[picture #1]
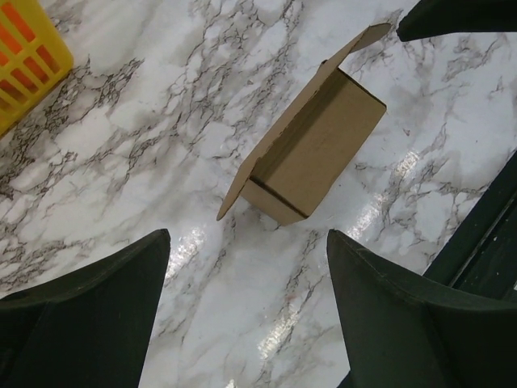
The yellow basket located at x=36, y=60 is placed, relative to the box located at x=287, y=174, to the left in this shot.
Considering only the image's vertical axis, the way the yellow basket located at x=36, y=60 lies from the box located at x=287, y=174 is up.
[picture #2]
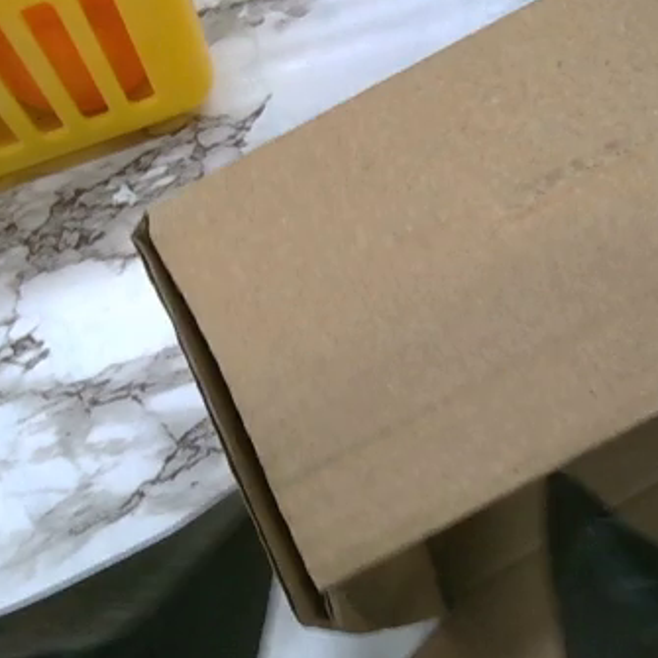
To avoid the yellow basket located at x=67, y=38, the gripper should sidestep right.
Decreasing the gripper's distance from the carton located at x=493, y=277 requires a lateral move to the right.
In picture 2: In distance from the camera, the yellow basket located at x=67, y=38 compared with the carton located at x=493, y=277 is farther.
